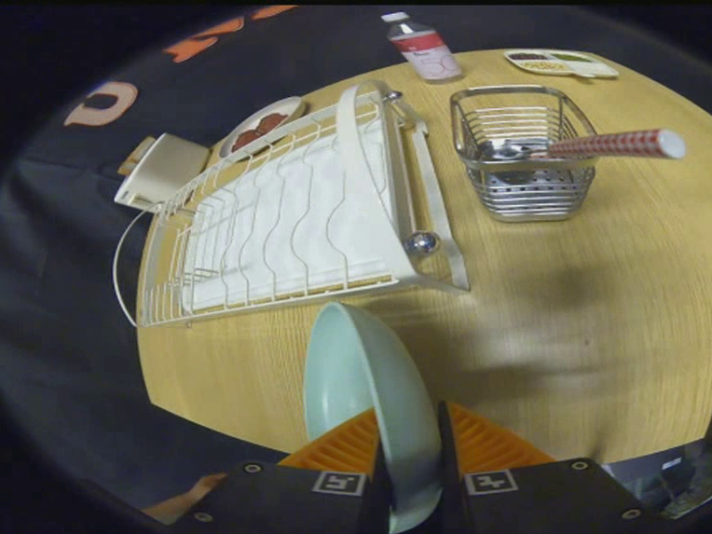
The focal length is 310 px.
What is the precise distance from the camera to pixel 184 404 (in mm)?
413

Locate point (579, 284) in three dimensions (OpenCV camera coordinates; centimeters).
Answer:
(15.3, 1.0, 17.0)

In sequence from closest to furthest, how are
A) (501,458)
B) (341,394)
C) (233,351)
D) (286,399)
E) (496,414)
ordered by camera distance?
(501,458) < (496,414) < (341,394) < (286,399) < (233,351)

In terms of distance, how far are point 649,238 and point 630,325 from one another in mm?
79

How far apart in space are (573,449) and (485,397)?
0.278 feet

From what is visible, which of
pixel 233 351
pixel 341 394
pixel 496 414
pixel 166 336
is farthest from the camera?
pixel 166 336

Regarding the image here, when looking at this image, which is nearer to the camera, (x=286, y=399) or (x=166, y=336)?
(x=286, y=399)

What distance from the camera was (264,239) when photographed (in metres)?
0.36

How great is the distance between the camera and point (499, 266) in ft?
0.68

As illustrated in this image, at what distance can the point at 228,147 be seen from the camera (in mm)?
500

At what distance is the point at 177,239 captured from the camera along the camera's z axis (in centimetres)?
51.7

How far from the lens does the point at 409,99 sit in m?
0.31

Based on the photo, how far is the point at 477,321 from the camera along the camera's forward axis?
0.673 ft

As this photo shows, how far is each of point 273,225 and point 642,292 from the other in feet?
1.21

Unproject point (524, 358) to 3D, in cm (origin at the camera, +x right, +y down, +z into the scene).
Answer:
(11.5, 7.1, 17.8)

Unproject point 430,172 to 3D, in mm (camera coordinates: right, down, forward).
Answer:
(62, -98, 256)

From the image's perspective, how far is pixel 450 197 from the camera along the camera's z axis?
0.25 meters

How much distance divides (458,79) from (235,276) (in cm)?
38.9

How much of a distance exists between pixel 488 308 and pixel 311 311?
16.5 cm

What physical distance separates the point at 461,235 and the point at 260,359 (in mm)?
256

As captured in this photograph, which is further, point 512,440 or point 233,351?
point 233,351

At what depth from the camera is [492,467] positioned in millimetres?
69

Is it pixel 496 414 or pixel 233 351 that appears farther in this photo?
pixel 233 351
